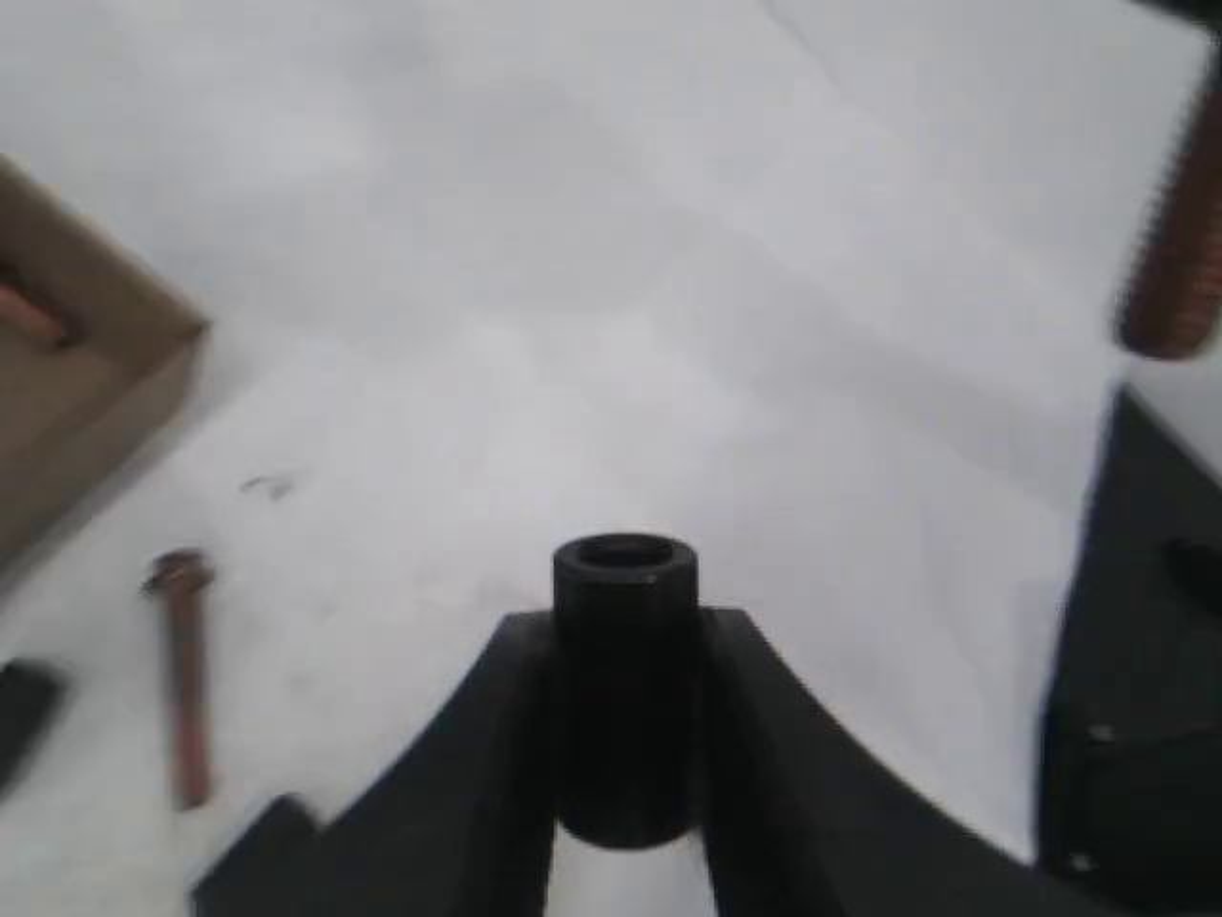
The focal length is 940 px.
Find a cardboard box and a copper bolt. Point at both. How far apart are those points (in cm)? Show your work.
Cardboard box: pixel (79, 405), depth ≈ 34.7 cm
Copper bolt: pixel (180, 574), depth ≈ 32.9 cm
Gap in the image plane ≈ 7.4 cm
Depth gap = 34.7 − 32.9 = 1.8 cm
Distance = √(gap in the image plane² + depth gap²) = √(7.4² + 1.8²) = 7.6 cm
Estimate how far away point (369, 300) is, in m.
0.443
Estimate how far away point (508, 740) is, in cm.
8.5
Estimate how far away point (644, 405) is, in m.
0.496
